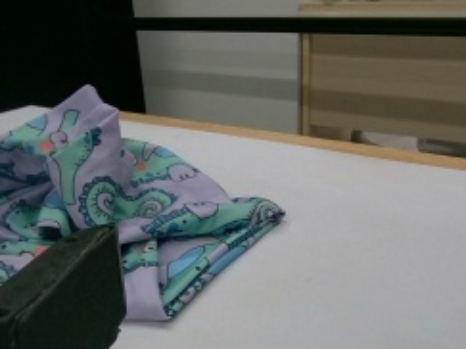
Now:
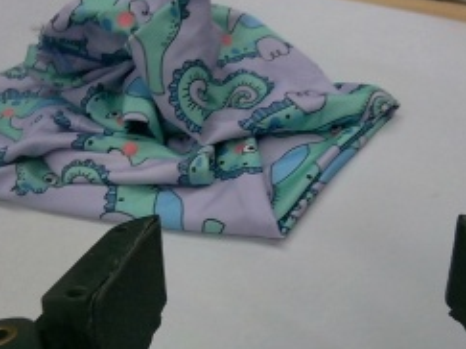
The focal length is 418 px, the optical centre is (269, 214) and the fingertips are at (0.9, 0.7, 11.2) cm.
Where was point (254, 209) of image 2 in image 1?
[144, 295]
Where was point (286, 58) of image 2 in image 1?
[193, 180]
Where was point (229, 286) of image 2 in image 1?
out of view
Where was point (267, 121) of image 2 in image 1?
[166, 226]
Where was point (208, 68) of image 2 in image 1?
[116, 184]
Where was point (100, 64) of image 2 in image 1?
[25, 184]
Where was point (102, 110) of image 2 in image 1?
[21, 221]
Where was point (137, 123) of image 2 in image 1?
[51, 230]
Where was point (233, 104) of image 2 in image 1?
[141, 214]
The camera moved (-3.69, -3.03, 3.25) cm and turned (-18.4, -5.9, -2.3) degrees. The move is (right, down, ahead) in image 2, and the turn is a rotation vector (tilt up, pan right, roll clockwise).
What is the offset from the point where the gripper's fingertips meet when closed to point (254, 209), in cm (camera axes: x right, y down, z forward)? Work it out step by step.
In image 1: (144, 295)
Lens distortion: small
Corrected for the turn = (144, 295) rotated by (18.4, 5.9, 2.3) degrees = (190, 155)
Parallax in x = 190 - 254 = -64 px
Pixels from centre = 190 - 269 = -79 px
Depth = (focal length · move right - pixels from centre · move ahead) / parallax = (418 · (-3.69) - (-79) · 3.25) / (-64) = (-1542.42 - (-256.75)) / (-64) = -1285.67 / (-64) = 20.1 cm
Right of the camera = (x - centre x) · depth / focal length = (254 - 269) · 20.1 / 418 = -0.7 cm
Down from the camera = (y - centre y) · depth / focal length = (209 - 214) · 20.1 / 418 = -0.2 cm
Offset = (right, down, depth) - fingertips = (-0.7, -0.2, 20.1) - (0.9, 0.7, 11.2) = (-1.6, -0.9, 8.9) cm
Would closing now pinch that exact spot? no
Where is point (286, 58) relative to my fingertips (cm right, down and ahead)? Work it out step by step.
In image 1: (193, 180)
Lens distortion: small
Corrected for the turn = (193, 180) rotated by (18.4, 5.9, 2.3) degrees = (237, 35)
Parallax in x = 237 - 286 = -49 px
Pixels from centre = 237 - 269 = -32 px
Depth = (focal length · move right - pixels from centre · move ahead) / parallax = (418 · (-3.69) - (-32) · 3.25) / (-49) = (-1542.42 - (-104)) / (-49) = -1438.42 / (-49) = 29.4 cm
Right of the camera = (x - centre x) · depth / focal length = (286 - 269) · 29.4 / 418 = 1.2 cm
Down from the camera = (y - centre y) · depth / focal length = (58 - 214) · 29.4 / 418 = -11.0 cm
Offset = (right, down, depth) - fingertips = (1.2, -11.0, 29.4) - (0.9, 0.7, 11.2) = (0.3, -11.7, 18.2) cm
Would closing now pinch that exact spot? no
